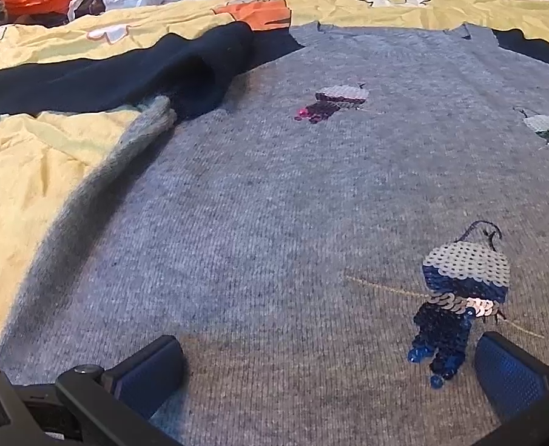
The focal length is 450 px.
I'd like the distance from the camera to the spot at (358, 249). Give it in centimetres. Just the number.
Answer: 17.5
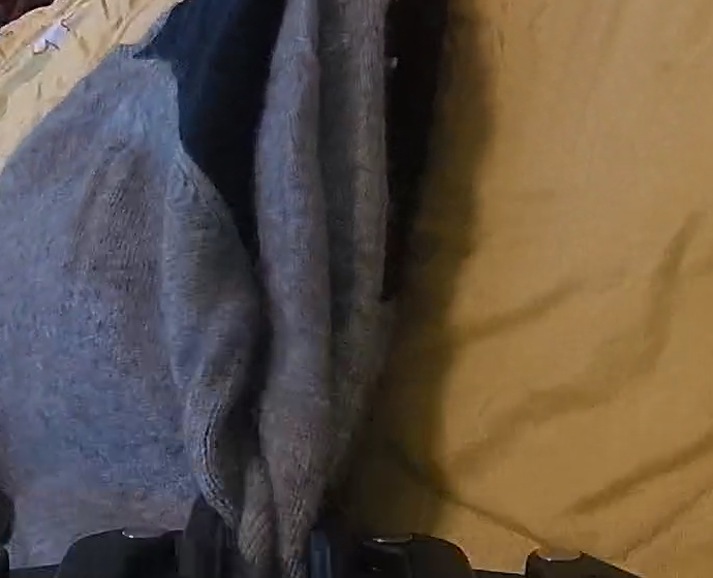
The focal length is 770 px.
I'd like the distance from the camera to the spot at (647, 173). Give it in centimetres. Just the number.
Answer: 14.9
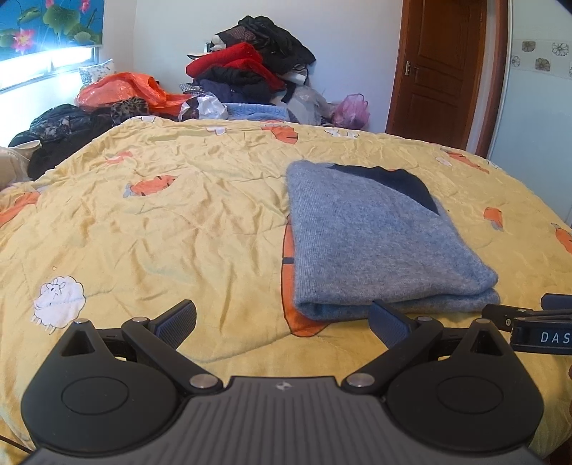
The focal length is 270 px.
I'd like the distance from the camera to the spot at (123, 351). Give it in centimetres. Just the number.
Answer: 8.1
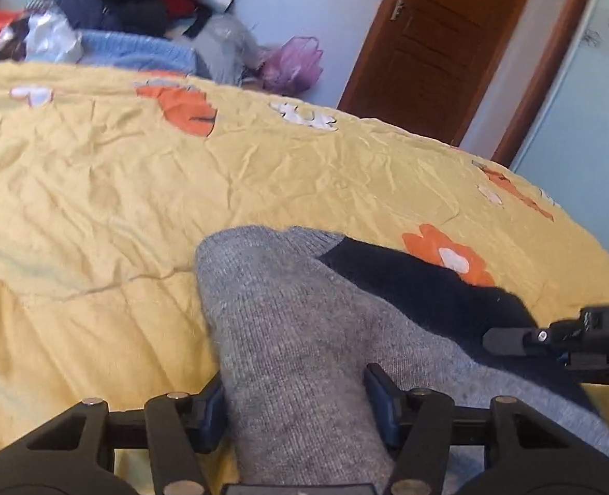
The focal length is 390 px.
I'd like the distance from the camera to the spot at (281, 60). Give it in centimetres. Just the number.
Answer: 176.8
